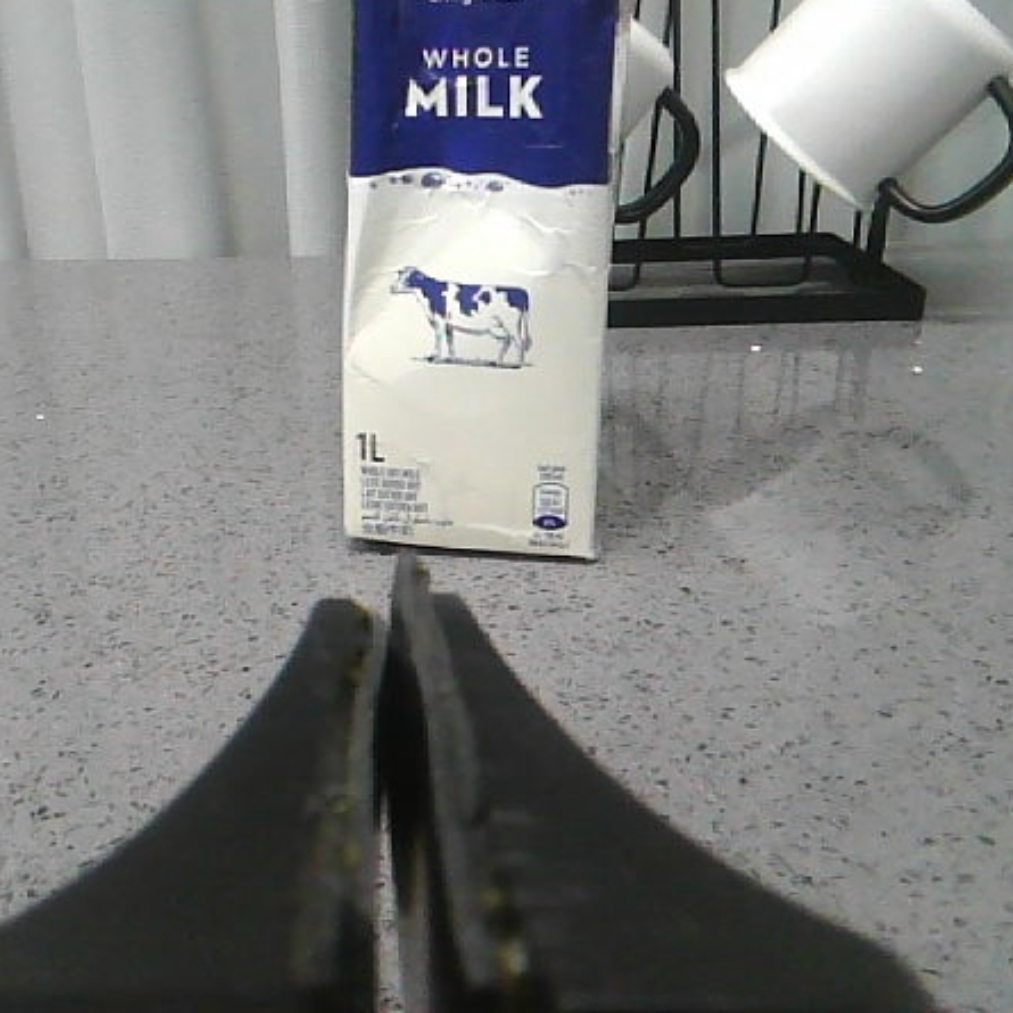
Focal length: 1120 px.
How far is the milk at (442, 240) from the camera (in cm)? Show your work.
Physical span ≈ 6.9 cm
Opposite edges: (347, 240), (608, 240)
Span in the image = 608 - 347 = 261 px
Depth = focal length · physical span / span in the image = 1120 · 6.9 / 261 = 29.6 cm
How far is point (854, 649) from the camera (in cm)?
28.4
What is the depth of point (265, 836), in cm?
6.9
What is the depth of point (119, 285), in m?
0.658
